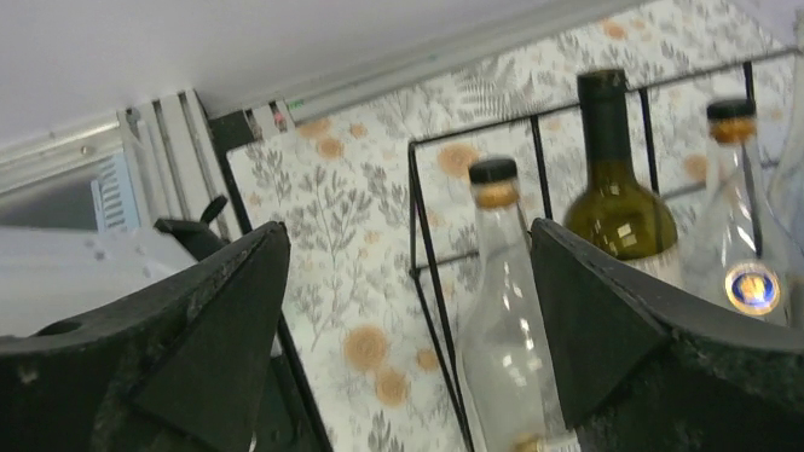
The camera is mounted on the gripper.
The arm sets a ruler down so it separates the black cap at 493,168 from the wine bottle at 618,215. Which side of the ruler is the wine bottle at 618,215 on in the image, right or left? right
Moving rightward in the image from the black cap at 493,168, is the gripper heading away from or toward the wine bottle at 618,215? toward
